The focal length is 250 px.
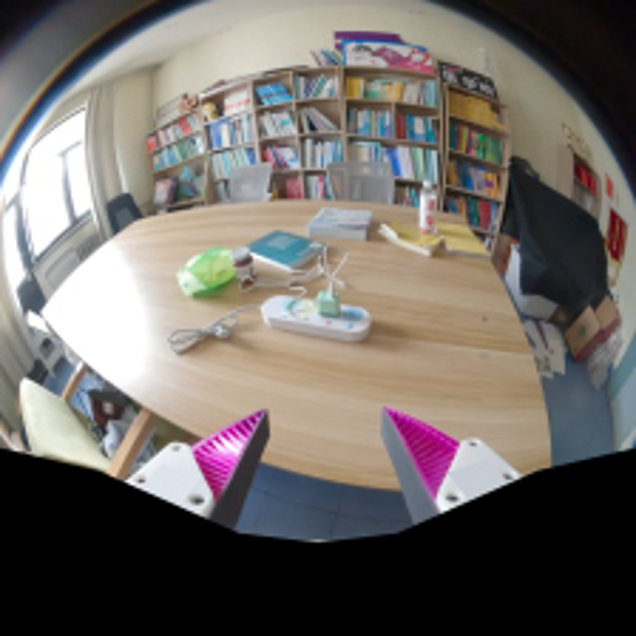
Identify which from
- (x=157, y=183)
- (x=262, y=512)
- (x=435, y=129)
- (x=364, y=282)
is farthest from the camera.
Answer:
(x=157, y=183)

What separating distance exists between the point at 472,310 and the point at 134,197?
347.4 centimetres

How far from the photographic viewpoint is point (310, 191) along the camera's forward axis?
6.727 feet

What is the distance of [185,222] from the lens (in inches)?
47.11

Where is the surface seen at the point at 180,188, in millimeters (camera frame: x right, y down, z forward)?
(-1623, -1511, 2284)

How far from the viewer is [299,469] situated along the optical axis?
0.303 meters

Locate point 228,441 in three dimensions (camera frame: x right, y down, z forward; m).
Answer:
(-0.046, 0.064, 0.110)

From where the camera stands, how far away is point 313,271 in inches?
26.71

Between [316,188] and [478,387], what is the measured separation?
2.112 meters

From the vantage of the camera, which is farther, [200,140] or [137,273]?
[200,140]

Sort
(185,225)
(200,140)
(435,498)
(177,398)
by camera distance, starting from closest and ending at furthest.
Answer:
(435,498)
(177,398)
(185,225)
(200,140)

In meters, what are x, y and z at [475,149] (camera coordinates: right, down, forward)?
(1.302, -1.396, 1.350)

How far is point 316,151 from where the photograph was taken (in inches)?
70.19

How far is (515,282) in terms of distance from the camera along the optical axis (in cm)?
163.8

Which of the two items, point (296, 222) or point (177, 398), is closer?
point (177, 398)

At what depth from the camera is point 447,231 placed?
2.720 ft

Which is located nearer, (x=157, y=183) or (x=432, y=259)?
(x=432, y=259)

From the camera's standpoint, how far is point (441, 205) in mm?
1758

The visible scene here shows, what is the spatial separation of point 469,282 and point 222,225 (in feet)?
3.420

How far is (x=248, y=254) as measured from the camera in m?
0.610

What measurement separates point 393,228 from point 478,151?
1.593 m

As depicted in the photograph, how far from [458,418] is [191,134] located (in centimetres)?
307.7

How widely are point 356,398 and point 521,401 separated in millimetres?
329
